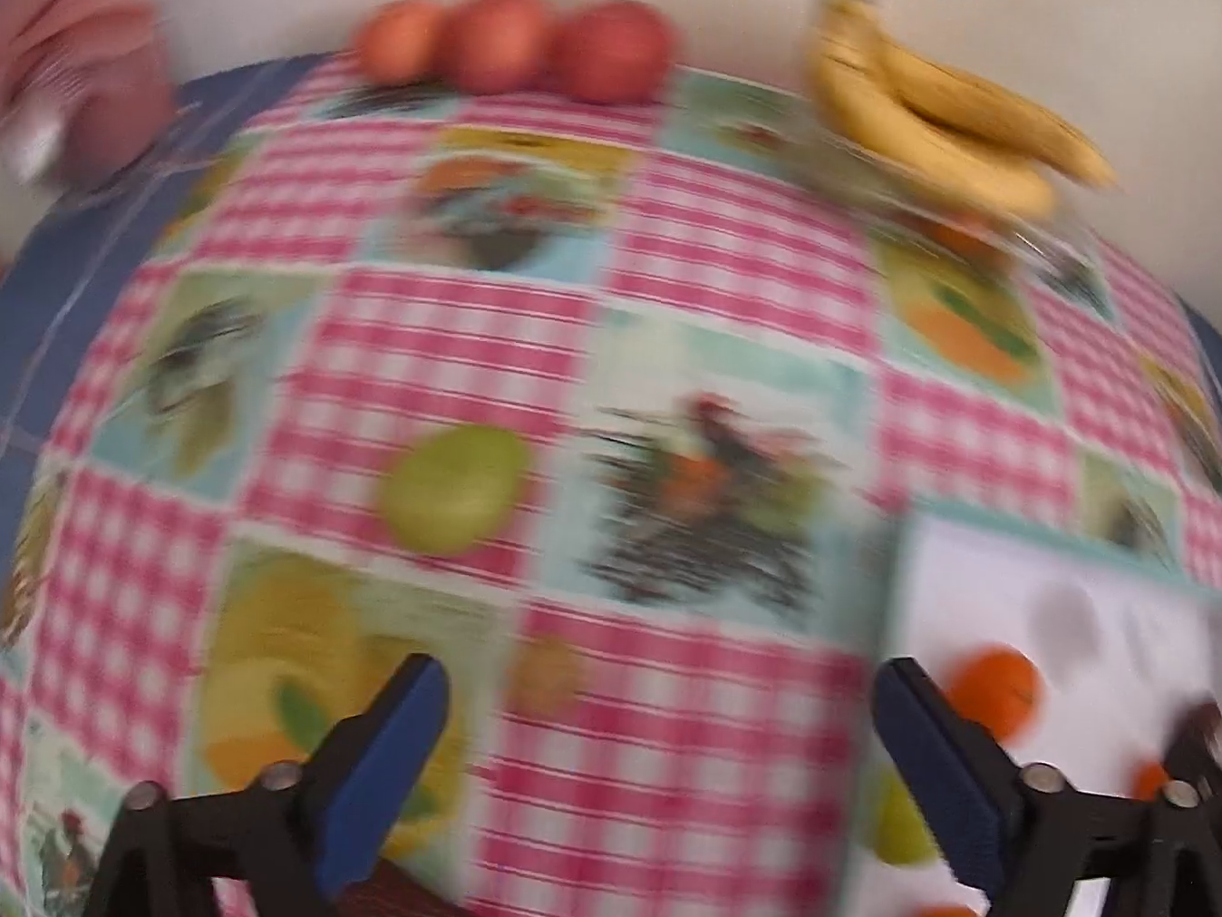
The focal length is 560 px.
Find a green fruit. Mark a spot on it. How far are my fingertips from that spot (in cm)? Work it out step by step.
Where the fingertips would meet: at (654, 646), depth ≈ 13.1 cm
Green fruit: at (452, 490), depth ≈ 15.5 cm
Forward = object depth - fingertip depth = 15.5 - 13.1 = 2.4 cm
Right of the fingertips ≈ -5.9 cm
Down from the fingertips ≈ -3.8 cm
Straight-line distance = sqrt(forward^2 + right^2 + down^2) = sqrt(2.4^2 + (-5.9)^2 + (-3.8)^2) = 7.4 cm
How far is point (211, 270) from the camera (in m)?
0.20
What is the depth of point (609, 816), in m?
0.16
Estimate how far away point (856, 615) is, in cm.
19.3
